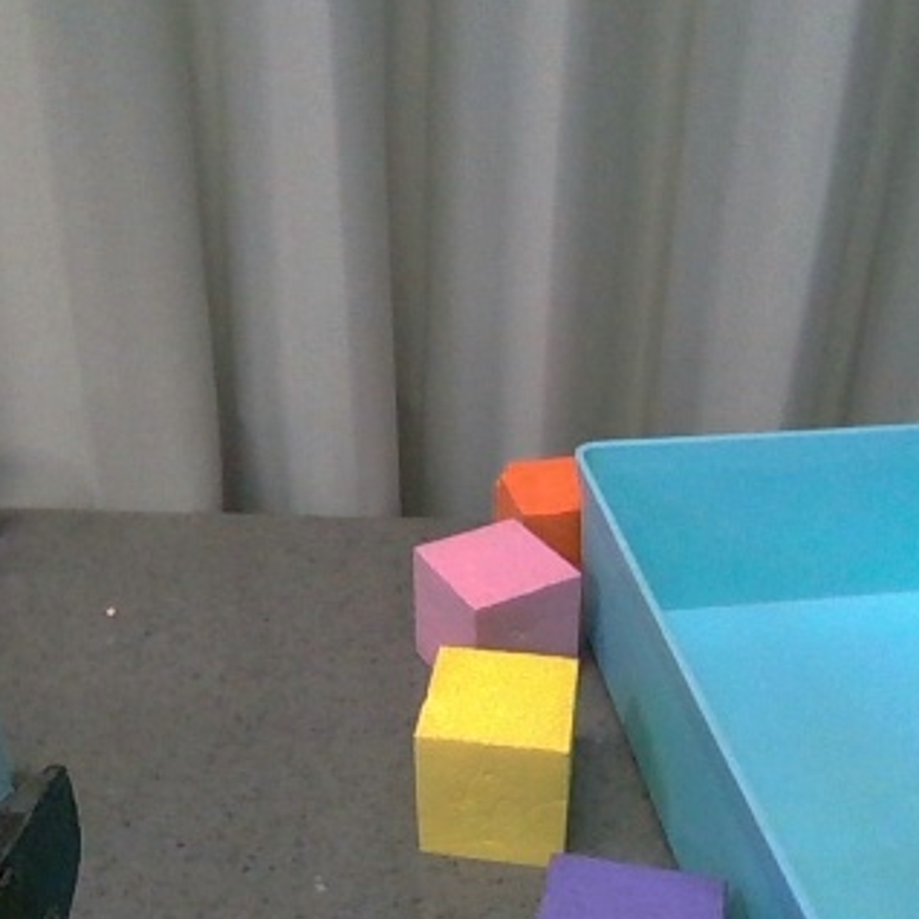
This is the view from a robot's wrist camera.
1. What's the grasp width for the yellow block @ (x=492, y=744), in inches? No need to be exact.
About 2 in.
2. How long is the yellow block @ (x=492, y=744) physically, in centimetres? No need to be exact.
Roughly 8 cm.
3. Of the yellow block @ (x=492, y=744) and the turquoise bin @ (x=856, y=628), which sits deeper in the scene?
The turquoise bin, by depth.
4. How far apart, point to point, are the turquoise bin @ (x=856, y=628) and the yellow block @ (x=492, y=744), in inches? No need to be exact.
Somewhere around 11 in.
